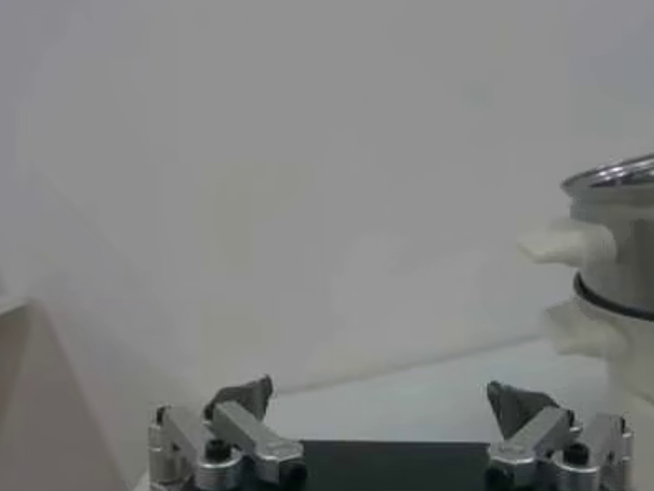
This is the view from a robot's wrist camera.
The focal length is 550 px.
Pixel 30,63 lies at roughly 69.2 centimeters from the camera.
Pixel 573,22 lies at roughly 63.5 centimeters from the camera.
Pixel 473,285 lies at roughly 68.9 centimeters from the camera.
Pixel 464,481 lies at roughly 14.4 centimeters from the camera.
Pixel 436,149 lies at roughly 66.8 centimeters from the camera.
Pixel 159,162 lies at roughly 69.8 centimeters from the camera.
